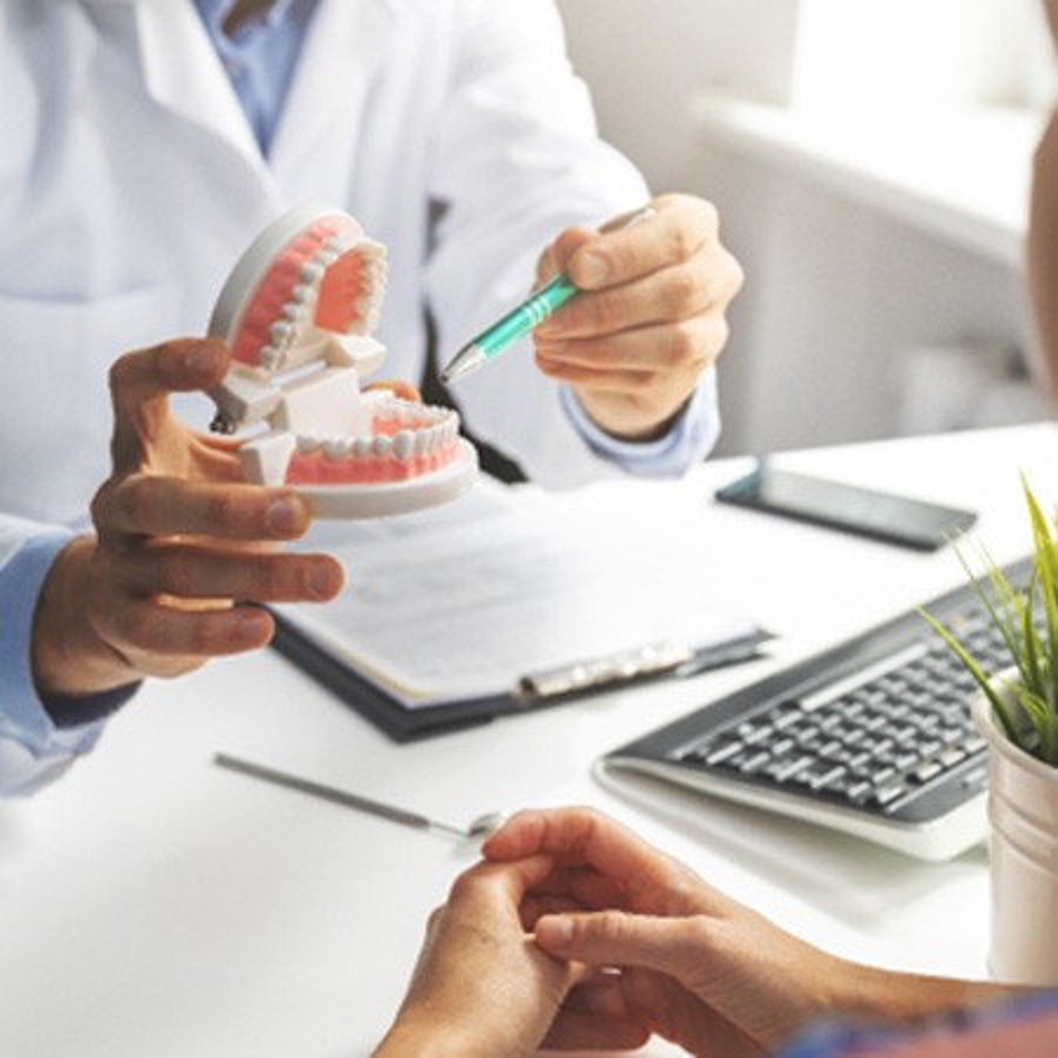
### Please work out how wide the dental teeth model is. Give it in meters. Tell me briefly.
Maybe 0.07 m.

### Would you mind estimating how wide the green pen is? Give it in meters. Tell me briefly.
Roughly 0.01 m.

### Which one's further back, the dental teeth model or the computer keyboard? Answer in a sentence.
The computer keyboard is the more distant one.

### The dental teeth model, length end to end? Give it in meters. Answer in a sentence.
It measures roughly 0.12 m.

